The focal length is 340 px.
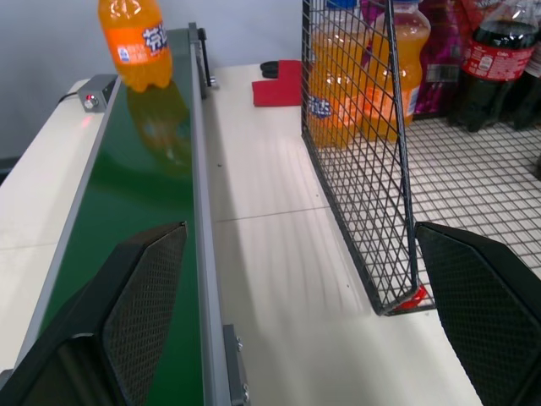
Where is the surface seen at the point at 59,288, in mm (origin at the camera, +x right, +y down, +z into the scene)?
(-124, 49, 193)

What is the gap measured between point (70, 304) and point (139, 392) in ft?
0.073

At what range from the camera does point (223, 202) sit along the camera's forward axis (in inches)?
13.57

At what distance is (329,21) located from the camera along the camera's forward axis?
30.7cm

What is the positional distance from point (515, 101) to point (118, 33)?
0.457m

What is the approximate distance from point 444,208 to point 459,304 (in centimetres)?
26.5

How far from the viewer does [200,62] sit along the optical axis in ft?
1.632

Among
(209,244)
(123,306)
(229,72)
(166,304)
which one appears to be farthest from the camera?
(229,72)

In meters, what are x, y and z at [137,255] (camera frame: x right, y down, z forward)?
(-0.029, 0.011, 0.072)

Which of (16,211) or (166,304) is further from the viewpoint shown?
(16,211)

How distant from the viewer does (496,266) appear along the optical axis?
68 mm

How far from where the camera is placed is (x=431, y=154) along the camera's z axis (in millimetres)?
380

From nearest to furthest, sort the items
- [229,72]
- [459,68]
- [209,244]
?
1. [209,244]
2. [459,68]
3. [229,72]

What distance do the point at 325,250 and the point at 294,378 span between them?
0.359ft

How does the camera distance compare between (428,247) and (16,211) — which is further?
(16,211)

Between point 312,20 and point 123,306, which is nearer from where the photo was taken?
point 123,306

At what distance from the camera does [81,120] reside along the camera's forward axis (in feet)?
1.660

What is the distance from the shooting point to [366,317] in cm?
24.3

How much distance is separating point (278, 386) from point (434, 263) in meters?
0.162

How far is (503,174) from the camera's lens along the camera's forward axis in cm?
34.8

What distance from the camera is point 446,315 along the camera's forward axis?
0.085 m

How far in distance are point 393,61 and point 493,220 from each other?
0.700ft

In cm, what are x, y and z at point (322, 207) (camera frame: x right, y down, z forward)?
(5.1, 0.3, 32.9)
